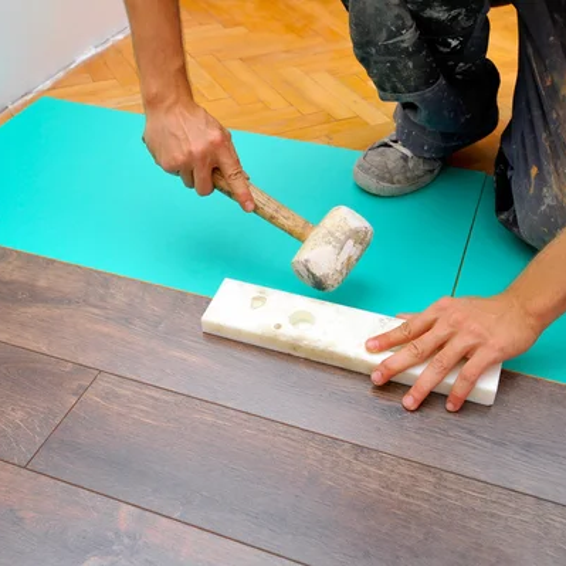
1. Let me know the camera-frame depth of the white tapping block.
about 33.6 inches
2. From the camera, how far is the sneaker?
about 44.0 inches
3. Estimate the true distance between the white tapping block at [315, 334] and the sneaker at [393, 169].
about 13.7 inches
